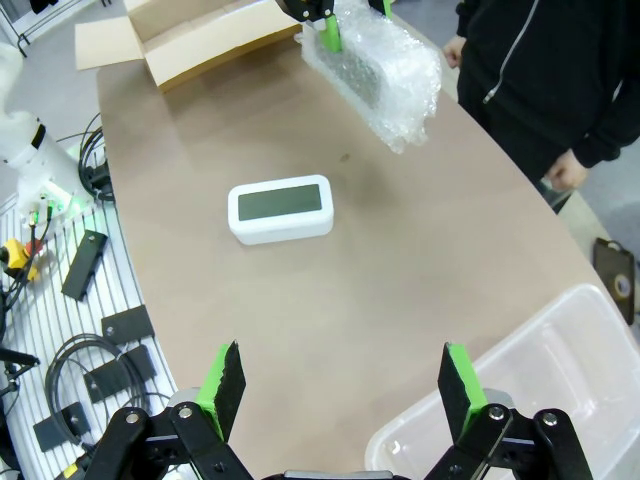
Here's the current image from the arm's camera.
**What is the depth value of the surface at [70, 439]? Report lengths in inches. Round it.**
Depth: 18 in.

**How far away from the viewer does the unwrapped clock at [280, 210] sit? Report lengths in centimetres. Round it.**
Roughly 42 cm.

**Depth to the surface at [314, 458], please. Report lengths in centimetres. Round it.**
Approximately 34 cm.

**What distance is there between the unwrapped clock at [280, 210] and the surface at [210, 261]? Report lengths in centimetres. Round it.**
Best guess: 11 cm.

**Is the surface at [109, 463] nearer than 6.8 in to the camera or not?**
Yep.

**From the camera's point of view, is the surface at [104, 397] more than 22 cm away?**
Yep.

